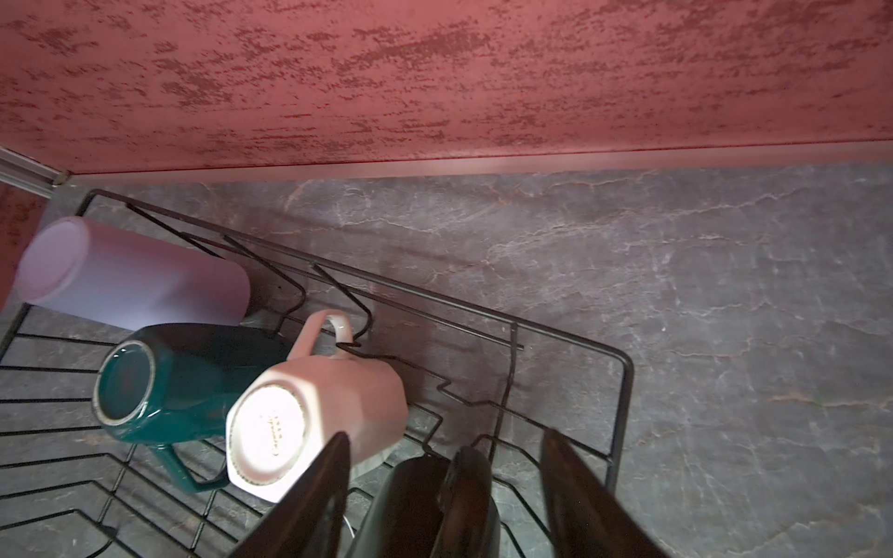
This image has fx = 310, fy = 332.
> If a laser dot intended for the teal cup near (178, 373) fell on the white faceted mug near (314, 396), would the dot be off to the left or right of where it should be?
Right
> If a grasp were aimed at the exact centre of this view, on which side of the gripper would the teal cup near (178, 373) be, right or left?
Left
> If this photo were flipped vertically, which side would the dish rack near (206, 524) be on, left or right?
Left
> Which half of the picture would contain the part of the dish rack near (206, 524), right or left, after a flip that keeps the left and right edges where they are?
Left
